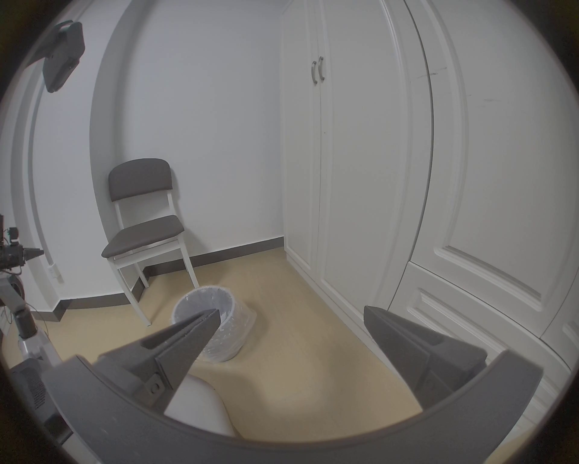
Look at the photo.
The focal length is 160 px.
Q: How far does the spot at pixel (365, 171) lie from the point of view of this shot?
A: Roughly 404 mm from the viewpoint.
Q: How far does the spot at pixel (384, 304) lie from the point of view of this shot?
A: Roughly 419 mm from the viewpoint.
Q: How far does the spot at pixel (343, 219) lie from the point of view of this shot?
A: Roughly 530 mm from the viewpoint.
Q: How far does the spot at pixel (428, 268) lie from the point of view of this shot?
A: Roughly 282 mm from the viewpoint.
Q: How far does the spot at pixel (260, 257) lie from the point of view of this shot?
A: Roughly 1228 mm from the viewpoint.
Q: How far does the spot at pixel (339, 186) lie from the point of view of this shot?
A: Roughly 518 mm from the viewpoint.
